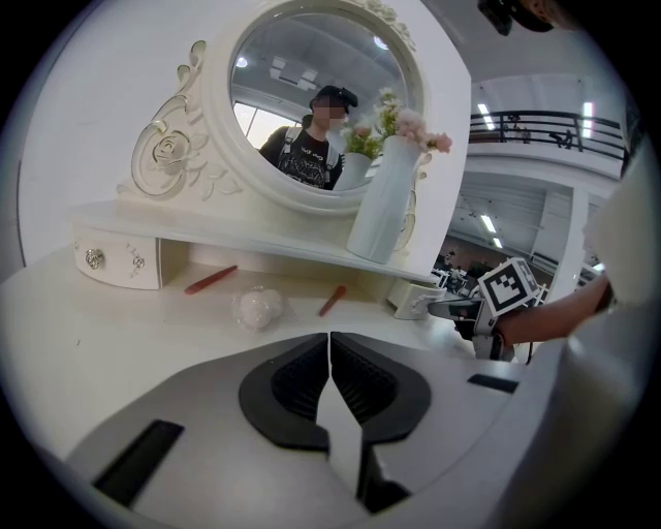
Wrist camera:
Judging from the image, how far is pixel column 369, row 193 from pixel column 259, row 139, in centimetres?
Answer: Roughly 23.1 centimetres
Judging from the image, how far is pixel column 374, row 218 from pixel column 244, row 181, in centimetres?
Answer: Roughly 23.1 centimetres
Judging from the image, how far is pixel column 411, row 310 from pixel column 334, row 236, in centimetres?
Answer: Roughly 22.5 centimetres
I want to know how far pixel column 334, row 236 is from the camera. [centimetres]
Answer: Roughly 32.9 centimetres
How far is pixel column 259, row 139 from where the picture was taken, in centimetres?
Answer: Roughly 23.4 centimetres
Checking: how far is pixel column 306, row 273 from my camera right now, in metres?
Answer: Roughly 0.331 metres
